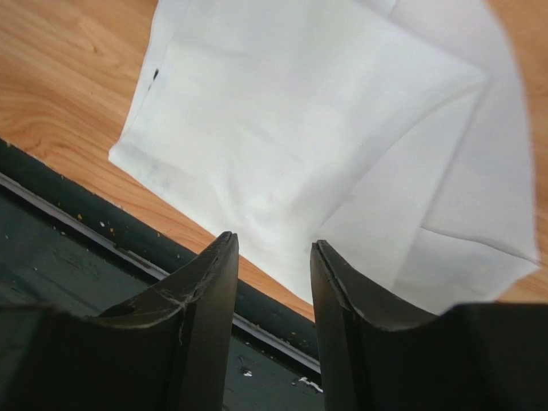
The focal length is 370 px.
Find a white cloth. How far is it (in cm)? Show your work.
Location: (300, 128)
Opposite edges: (109, 157), (532, 157)
Span in the image = 532 − 109 = 423 px
Real span ≈ 22.4 cm
Depth = focal length × real span ÷ span in the image = 370 × 22.4 ÷ 423 = 19.6 cm
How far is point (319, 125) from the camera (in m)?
0.186
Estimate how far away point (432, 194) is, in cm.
18.4
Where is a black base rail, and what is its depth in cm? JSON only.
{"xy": [0, 257], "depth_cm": 26.0}
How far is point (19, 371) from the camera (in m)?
0.031
